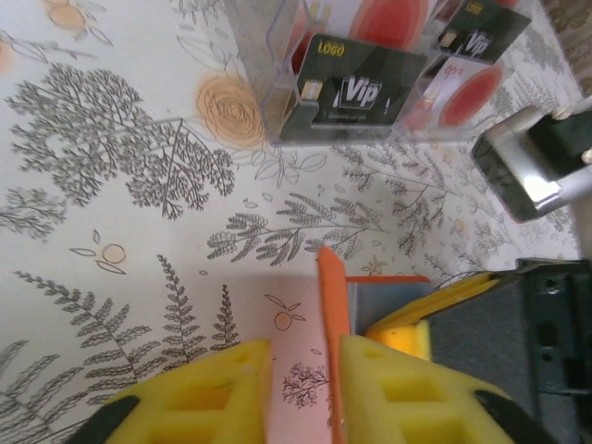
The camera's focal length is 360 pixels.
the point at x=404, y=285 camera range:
19.7 centimeters.
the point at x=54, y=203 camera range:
12.5 centimeters.
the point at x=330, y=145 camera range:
21.0 centimeters.
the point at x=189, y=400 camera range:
7.3 centimeters.
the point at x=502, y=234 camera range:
28.6 centimeters.
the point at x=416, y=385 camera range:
7.1 centimeters.
